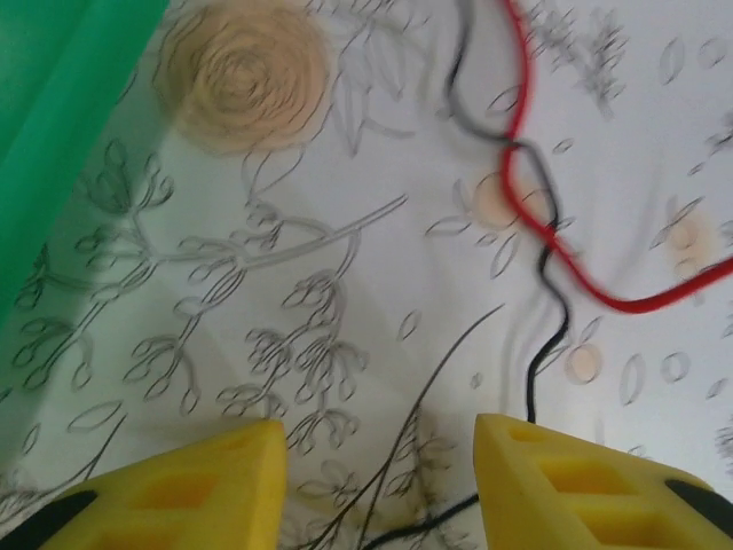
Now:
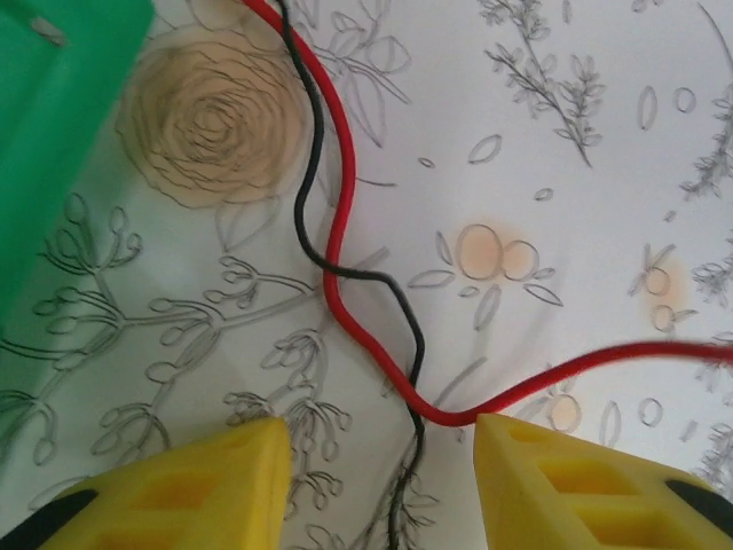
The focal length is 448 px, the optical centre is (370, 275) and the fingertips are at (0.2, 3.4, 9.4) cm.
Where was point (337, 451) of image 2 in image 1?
[354, 390]
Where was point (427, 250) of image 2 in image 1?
[446, 198]
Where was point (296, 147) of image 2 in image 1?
[320, 98]
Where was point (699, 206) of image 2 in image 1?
[727, 160]
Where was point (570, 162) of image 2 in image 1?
[591, 113]
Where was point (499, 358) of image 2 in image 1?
[518, 306]
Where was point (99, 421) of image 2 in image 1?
[131, 351]
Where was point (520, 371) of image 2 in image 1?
[540, 319]
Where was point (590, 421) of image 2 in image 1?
[611, 373]
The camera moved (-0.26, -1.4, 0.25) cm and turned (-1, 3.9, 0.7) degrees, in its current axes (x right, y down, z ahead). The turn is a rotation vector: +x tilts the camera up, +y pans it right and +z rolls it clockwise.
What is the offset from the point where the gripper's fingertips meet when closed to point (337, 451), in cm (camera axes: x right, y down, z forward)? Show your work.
In image 1: (354, 390)
Lens distortion: small
Without the rotation = (354, 390) rotated by (1, -3.9, -0.7) degrees = (325, 383)
Parallax in y = 383 − 451 = -68 px
Pixels from centre = 383 − 275 = 108 px
Depth = (focal length × move down − pixels from centre × move ahead) ÷ parallax = (448 × (-1.4) − 108 × 0.25) ÷ (-68) = (-627.2 − 27) ÷ (-68) = -654.2 ÷ (-68) = 9.6 cm
Right of the camera = (x − centre x) × depth ÷ focal length = (337 − 370) × 9.6 ÷ 448 = -0.7 cm
Down from the camera = (y − centre y) × depth ÷ focal length = (451 − 275) × 9.6 ÷ 448 = 3.8 cm
From the fingertips = (right, down, depth) − fingertips = (-0.7, 3.8, 9.6) − (0.2, 3.4, 9.4) = (-0.9, 0.4, 0.2) cm
Between the fingers? yes
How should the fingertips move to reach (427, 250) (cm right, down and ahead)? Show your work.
In image 1: (446, 198)
Lens distortion: small
Without the rotation = (446, 198) rotated by (1, -3.9, -0.7) degrees = (414, 190)
Parallax in y = 190 − 250 = -60 px
Pixels from centre = 190 − 275 = -85 px
Depth = (focal length × move down − pixels from centre × move ahead) ÷ parallax = (448 × (-1.4) − (-85) × 0.25) ÷ (-60) = (-627.2 − (-21.25)) ÷ (-60) = -605.95 ÷ (-60) = 10.1 cm
Right of the camera = (x − centre x) × depth ÷ focal length = (427 − 370) × 10.1 ÷ 448 = 1.3 cm
Down from the camera = (y − centre y) × depth ÷ focal length = (250 − 275) × 10.1 ÷ 448 = -0.6 cm
From the fingertips = (right, down, depth) − fingertips = (1.3, -0.6, 10.1) − (0.2, 3.4, 9.4) = (1.1, -4.0, 0.7) cm
Between the fingers? no
